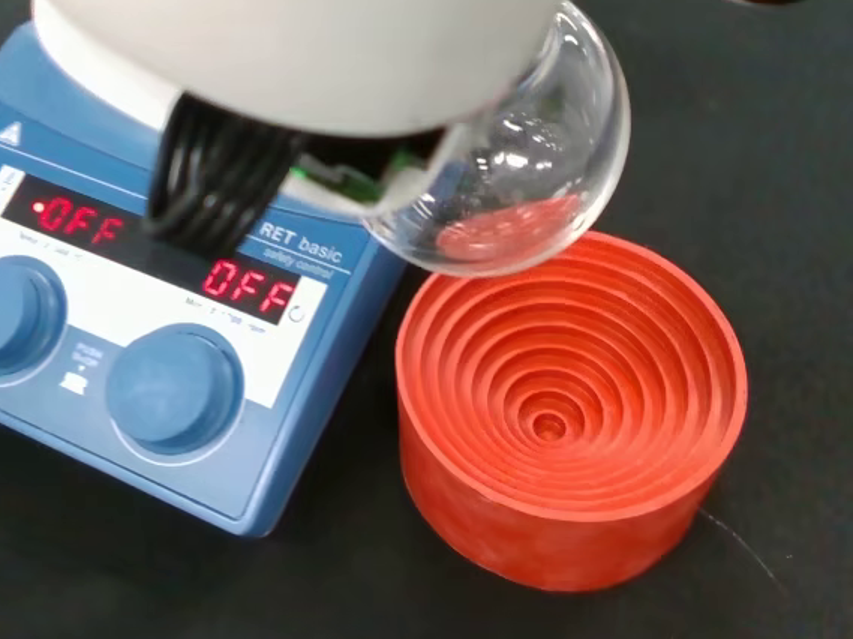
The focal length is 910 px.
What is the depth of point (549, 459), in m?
0.262
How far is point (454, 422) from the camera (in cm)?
25.7
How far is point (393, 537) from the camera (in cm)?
27.4
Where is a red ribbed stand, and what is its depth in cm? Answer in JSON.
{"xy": [574, 387], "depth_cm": 28.5}
